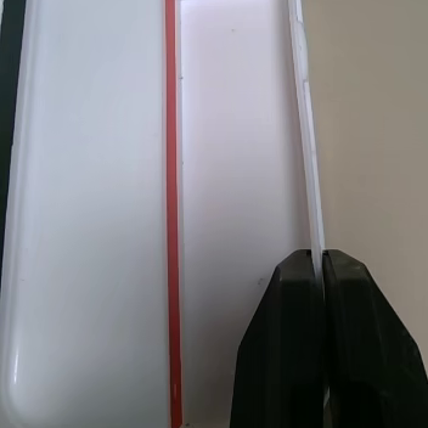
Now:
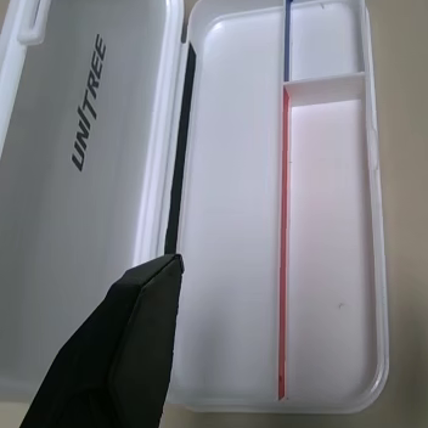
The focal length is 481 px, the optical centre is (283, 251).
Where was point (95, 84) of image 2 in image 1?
out of view
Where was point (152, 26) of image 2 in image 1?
out of view
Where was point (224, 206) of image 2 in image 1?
[273, 182]
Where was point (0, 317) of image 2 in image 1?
out of view
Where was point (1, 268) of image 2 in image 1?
out of view
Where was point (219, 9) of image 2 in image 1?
out of view
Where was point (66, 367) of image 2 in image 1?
on the gripper
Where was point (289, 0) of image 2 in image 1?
out of view
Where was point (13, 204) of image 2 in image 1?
out of view
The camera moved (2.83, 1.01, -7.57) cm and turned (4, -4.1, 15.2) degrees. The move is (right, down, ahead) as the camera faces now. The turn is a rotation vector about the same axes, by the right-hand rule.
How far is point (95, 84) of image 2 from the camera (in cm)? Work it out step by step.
In image 1: out of view, so can't triangulate
Depth by eye ≈ 16.5 cm
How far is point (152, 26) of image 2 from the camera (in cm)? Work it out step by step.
In image 1: out of view, so can't triangulate
Depth by eye ≈ 20.8 cm
